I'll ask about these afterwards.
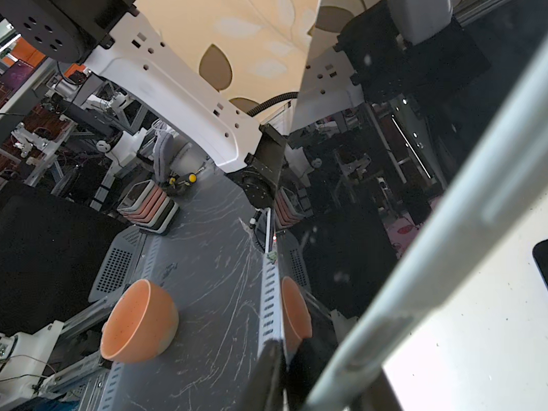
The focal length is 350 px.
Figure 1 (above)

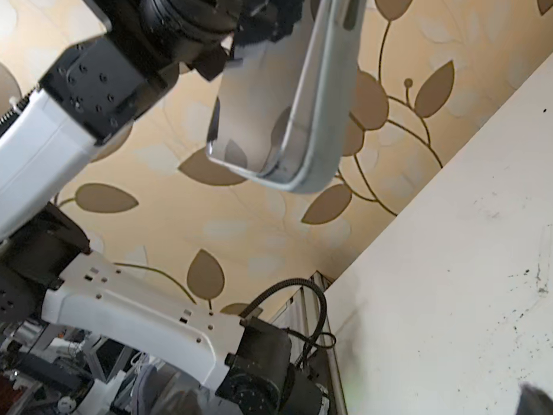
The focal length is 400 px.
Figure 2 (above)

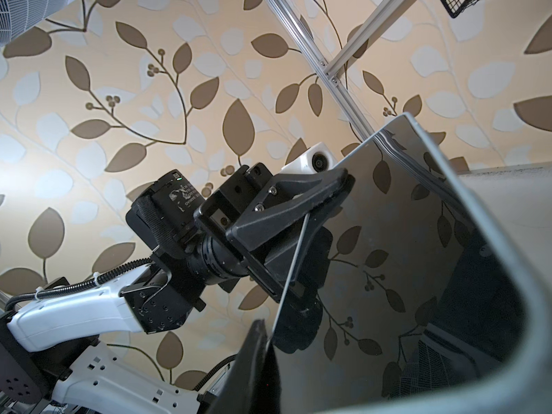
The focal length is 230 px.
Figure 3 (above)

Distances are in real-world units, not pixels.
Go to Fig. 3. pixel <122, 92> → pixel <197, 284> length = 58 cm.
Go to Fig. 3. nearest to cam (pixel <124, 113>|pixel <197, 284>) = Pixel <197, 284>.
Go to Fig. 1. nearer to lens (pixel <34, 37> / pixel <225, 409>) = Pixel <34, 37>.
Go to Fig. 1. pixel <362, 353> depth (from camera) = 7 cm.
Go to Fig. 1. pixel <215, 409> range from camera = 49 cm.
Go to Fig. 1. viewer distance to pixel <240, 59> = 69 cm.
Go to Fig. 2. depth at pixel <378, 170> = 74 cm.
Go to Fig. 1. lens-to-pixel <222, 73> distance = 72 cm.
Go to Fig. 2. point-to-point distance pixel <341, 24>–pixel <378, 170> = 65 cm.
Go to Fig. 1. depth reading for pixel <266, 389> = 8 cm.
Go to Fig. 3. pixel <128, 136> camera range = 61 cm.
